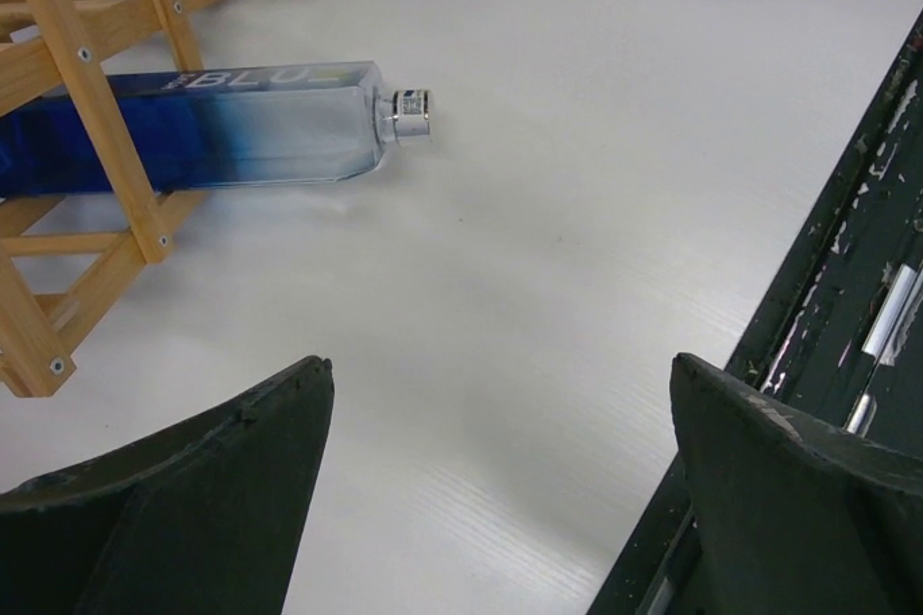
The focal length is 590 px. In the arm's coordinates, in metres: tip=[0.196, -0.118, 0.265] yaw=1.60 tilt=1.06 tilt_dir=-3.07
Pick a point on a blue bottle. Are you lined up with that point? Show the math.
Blue bottle: pixel (194, 136)
Spot straight below the gripper: (530, 385)
Error right in the picture ≈ -0.195 m
Error up in the picture ≈ 0.145 m
Picture right, in the arm's axes = (cos(yaw), sin(yaw)) = (cos(1.60), sin(1.60)) = (-0.029, 1.000)
Picture up, in the arm's axes = (-sin(yaw), cos(yaw)) = (-1.000, -0.029)
Move = error right × picture right + error up × picture up = -0.195 × (-0.029, 1.000) + 0.145 × (-1.000, -0.029) = (-0.139, -0.199) m
Target = tip + move = (0.196, -0.118) + (-0.139, -0.199) = (0.057, -0.317) m
Distance to move = √((-0.139)² + (-0.199)²) = 0.243 m
Lined up (within 0.02 m)? 0.243 ≥ 0.02, so no
